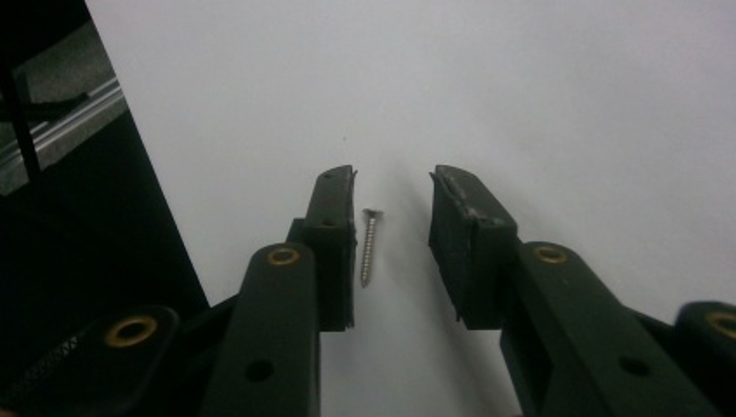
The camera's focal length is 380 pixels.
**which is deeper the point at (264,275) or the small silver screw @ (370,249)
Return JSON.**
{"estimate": "small silver screw @ (370,249)"}

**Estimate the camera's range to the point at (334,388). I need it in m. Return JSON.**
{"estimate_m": 0.115}

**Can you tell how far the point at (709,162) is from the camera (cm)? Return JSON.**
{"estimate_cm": 11.3}

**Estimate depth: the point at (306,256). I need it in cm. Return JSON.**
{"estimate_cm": 7.5}

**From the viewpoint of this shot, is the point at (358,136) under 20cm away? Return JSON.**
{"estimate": true}

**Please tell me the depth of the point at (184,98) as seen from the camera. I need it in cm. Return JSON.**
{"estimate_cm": 16.1}

